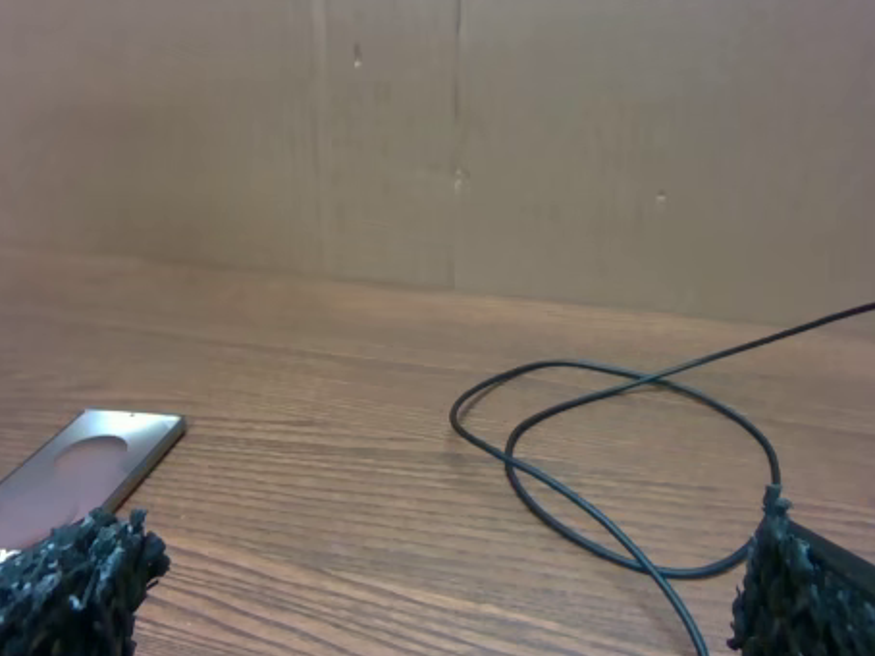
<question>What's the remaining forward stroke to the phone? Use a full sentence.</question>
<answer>The phone lies ahead of the gripper tips, along the gripper axis, by 0.228 meters.</answer>
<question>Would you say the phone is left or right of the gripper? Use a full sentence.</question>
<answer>Compared with the jaws, the phone is off to the left.</answer>
